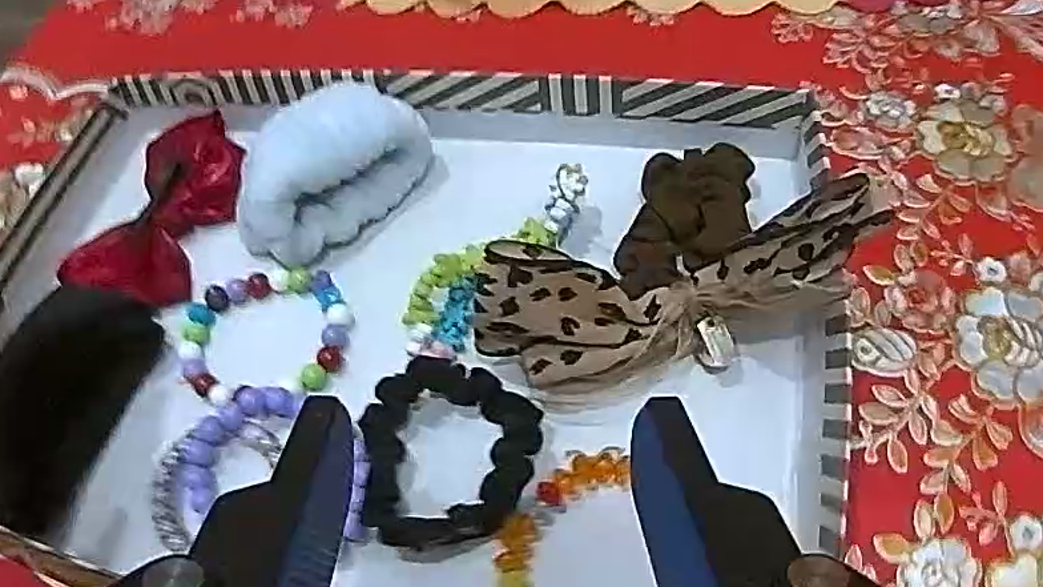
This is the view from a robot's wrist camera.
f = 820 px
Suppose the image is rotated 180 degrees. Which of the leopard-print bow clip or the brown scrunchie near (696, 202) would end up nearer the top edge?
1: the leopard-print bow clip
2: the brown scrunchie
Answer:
1: the leopard-print bow clip
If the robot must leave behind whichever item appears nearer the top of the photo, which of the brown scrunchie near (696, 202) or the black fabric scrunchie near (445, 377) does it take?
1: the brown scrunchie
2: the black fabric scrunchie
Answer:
2: the black fabric scrunchie
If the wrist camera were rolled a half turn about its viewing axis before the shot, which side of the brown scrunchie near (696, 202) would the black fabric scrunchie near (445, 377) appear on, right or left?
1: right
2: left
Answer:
1: right
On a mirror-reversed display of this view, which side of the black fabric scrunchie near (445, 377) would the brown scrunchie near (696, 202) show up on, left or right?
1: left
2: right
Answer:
1: left
